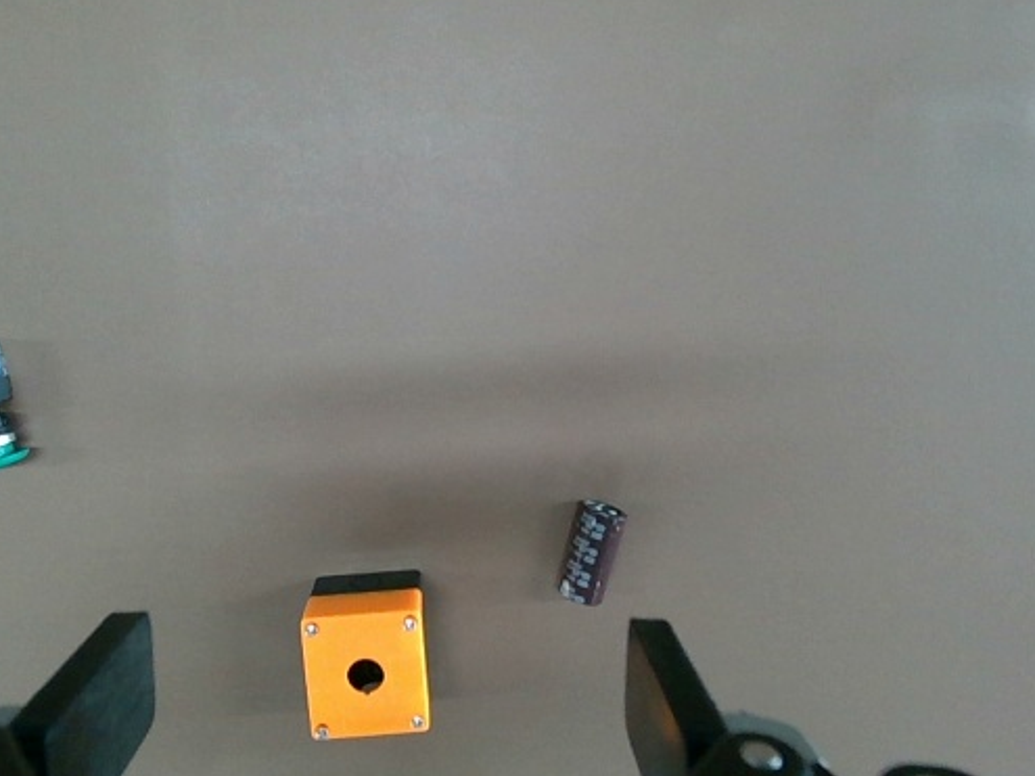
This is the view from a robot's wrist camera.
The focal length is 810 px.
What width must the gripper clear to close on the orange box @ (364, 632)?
~74 mm
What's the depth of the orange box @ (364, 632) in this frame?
~484 mm
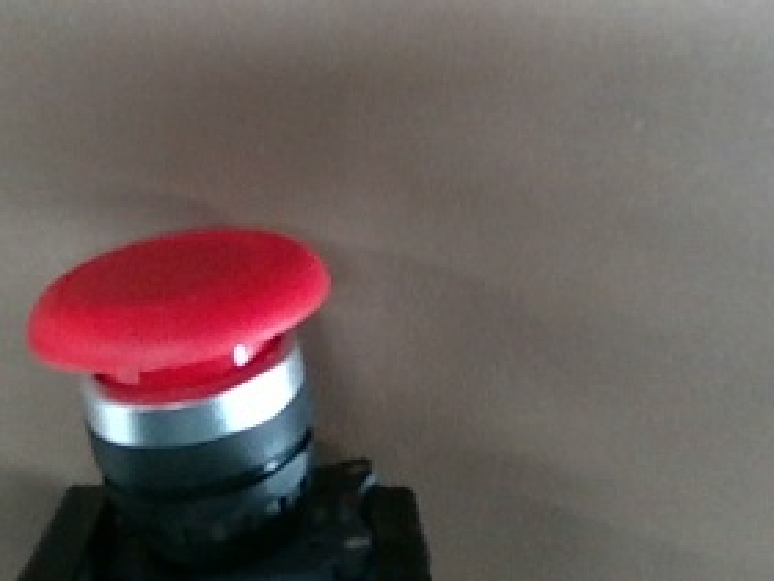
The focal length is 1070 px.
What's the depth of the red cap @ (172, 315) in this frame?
~135 mm
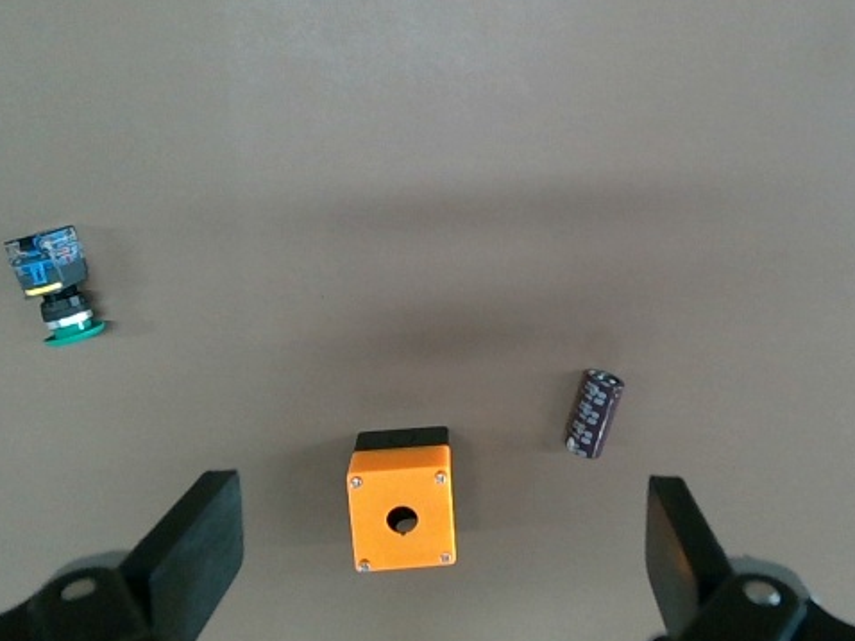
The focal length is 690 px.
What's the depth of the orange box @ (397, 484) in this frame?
~486 mm
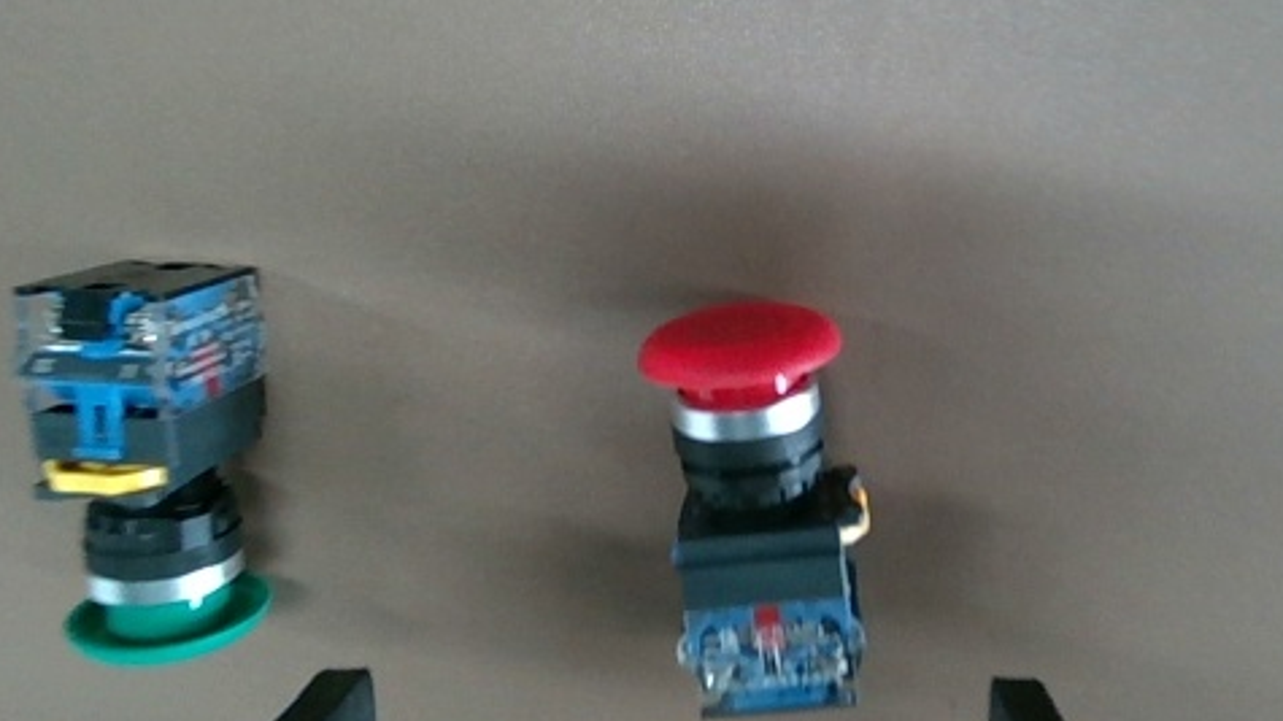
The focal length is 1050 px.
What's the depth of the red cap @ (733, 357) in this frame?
~192 mm
